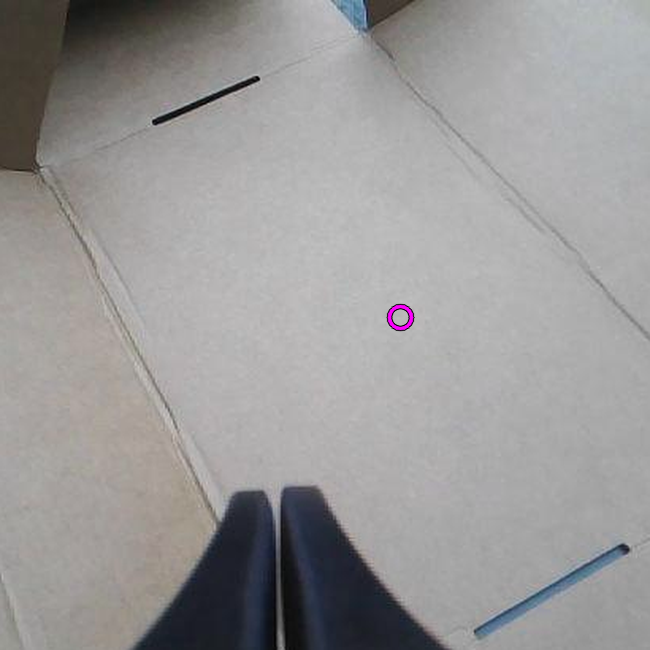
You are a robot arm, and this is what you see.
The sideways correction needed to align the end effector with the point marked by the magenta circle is 6cm to the right.
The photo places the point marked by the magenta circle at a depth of 33cm.
